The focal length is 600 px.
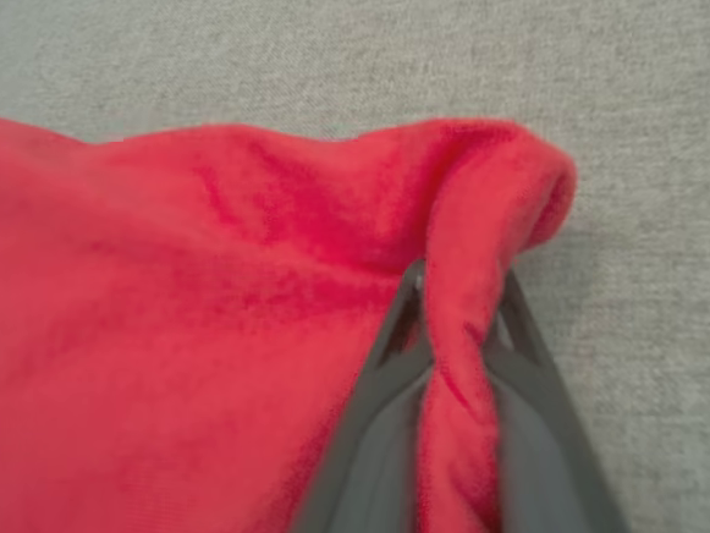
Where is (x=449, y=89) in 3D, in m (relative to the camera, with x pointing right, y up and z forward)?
(0.022, 0.042, 0.141)

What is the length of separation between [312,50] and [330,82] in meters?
0.017

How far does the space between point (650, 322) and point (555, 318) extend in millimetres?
16

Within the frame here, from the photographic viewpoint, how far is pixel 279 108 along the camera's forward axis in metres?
0.163

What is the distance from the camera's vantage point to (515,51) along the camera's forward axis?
138mm

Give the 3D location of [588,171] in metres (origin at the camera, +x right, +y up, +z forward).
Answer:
(0.047, 0.019, 0.115)

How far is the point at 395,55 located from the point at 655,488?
0.117 m

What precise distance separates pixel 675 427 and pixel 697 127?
59 millimetres

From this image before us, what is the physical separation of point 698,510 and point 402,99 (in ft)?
0.347

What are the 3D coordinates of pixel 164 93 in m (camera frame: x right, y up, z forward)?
(-0.058, 0.053, 0.190)

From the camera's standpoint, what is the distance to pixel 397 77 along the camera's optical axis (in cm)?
15.0

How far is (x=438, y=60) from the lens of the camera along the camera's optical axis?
147mm

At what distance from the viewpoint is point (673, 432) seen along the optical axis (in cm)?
8.9

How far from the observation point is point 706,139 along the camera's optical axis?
0.107 metres

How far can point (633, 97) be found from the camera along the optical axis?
0.119m

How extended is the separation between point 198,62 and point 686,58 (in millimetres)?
141

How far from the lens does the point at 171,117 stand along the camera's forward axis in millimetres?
181

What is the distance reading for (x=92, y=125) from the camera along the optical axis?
19.6 cm
